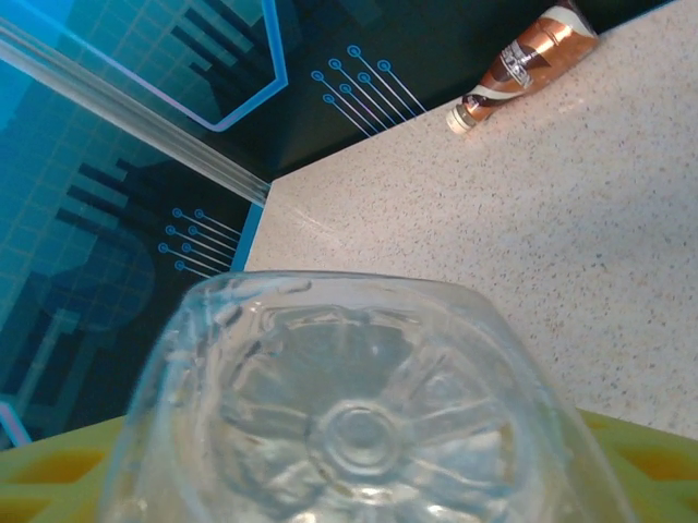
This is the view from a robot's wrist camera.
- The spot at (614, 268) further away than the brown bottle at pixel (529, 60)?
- No.
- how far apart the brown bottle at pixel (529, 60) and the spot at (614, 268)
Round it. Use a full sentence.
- From the brown bottle at pixel (529, 60) to the spot at (614, 268) it is 23 centimeters.
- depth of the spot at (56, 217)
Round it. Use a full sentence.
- The spot at (56, 217) sits 67 centimeters from the camera.
